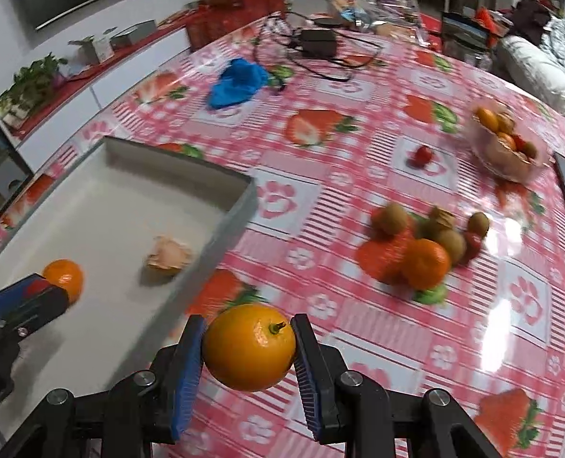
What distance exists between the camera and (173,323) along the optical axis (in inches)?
7.30

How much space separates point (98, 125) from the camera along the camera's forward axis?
0.305m

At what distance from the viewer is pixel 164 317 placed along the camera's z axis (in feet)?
0.571

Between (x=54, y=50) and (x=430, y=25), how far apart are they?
2.055m

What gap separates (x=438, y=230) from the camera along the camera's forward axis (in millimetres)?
211

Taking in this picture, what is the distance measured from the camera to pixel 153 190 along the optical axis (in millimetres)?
268

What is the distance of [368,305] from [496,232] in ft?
0.518

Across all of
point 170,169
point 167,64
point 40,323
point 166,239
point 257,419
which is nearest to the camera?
point 40,323

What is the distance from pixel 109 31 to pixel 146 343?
2024 mm

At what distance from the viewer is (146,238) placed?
23.3 centimetres

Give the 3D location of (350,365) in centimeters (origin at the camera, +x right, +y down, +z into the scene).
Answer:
(4.6, 8.6, 17.2)

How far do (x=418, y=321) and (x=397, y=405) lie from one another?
0.448 ft

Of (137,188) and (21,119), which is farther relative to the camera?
(21,119)

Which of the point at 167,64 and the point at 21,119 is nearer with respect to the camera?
the point at 21,119

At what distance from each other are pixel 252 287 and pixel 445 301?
14.6 cm

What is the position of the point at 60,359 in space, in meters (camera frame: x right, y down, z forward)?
(-0.171, 0.102, 0.166)

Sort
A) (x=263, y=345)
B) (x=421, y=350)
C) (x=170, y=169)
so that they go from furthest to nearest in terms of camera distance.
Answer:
1. (x=170, y=169)
2. (x=421, y=350)
3. (x=263, y=345)

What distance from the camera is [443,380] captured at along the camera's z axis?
0.159 meters

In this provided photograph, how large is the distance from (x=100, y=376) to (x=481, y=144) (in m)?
0.421

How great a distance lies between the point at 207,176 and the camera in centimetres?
25.0

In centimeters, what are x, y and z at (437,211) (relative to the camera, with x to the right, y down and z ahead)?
(12.7, -1.6, 21.7)

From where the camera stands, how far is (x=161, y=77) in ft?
1.224
